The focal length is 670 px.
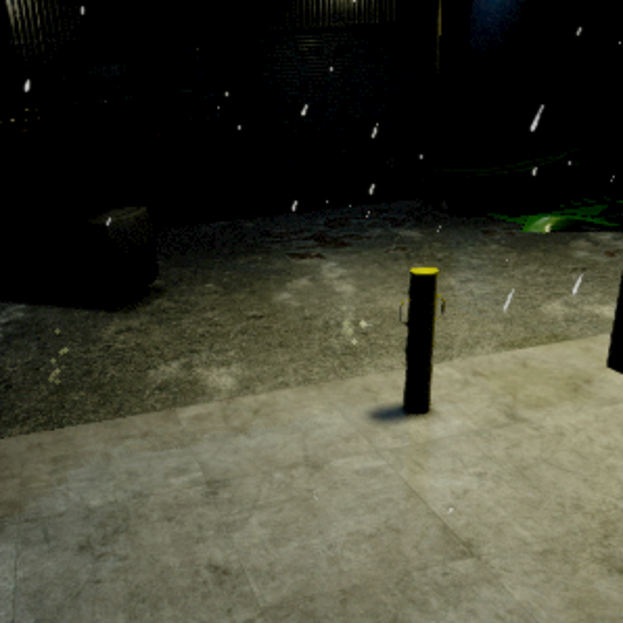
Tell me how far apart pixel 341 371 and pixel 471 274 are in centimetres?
376

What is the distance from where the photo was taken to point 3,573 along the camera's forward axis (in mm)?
3679

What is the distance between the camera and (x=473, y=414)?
220 inches

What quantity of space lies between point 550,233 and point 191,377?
770 centimetres

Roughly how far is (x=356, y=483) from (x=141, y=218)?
5454mm

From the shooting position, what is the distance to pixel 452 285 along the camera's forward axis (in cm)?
940

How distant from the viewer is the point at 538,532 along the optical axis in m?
4.18

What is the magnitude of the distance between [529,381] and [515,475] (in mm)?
1594

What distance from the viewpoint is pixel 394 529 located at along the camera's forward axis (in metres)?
4.17

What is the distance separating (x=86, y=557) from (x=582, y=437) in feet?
12.1

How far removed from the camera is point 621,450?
5091 mm

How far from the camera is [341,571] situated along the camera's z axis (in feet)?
12.5

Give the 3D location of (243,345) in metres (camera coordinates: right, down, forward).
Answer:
(-0.80, 0.42, 7.44)

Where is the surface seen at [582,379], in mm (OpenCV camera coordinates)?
(2314, 632, 6227)

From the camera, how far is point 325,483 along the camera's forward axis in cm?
463

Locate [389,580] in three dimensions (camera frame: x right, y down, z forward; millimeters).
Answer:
(417, 1518, 3743)

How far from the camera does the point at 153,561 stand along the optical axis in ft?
12.6

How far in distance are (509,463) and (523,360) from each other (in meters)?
1.90
